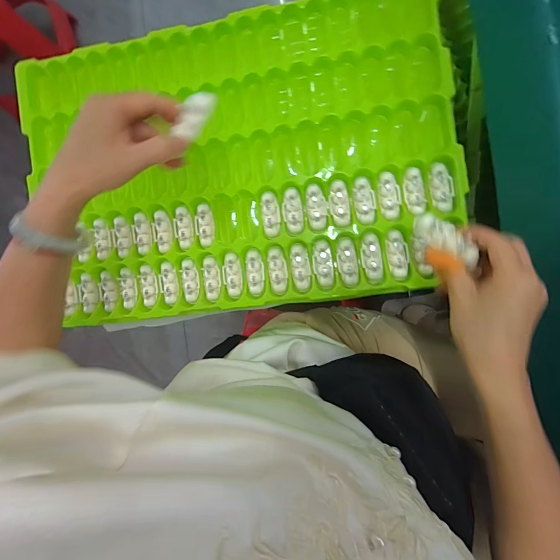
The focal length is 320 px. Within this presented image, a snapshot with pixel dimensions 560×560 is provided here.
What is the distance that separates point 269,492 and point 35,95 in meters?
0.59

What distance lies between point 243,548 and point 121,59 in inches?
22.35

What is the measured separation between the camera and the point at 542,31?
0.29m

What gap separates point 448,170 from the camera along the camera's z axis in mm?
400

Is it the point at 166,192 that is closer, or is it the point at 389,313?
the point at 166,192

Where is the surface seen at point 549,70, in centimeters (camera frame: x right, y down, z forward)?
(24.5, -19.2, 29.0)

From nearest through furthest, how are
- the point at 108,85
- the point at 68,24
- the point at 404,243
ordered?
1. the point at 404,243
2. the point at 108,85
3. the point at 68,24

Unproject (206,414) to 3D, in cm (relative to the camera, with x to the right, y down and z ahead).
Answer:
(-4.3, 7.7, 18.7)

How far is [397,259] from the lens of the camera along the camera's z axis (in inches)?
16.10

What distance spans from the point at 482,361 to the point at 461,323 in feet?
0.10

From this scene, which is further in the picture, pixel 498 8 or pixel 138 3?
pixel 138 3

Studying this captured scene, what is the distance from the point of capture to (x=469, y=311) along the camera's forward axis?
0.27 metres

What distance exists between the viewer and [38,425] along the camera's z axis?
16.5 cm

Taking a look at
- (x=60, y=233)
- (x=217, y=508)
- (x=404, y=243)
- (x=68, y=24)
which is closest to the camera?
(x=217, y=508)

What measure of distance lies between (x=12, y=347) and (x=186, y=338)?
0.92 meters

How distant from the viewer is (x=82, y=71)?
442 mm

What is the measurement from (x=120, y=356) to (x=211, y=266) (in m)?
0.98

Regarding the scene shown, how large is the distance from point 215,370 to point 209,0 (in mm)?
1445

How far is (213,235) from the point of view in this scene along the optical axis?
439 mm

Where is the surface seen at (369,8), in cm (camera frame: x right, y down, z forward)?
(11.5, -35.2, 39.8)

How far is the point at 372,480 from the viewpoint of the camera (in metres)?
0.21

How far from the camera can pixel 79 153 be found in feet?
0.81
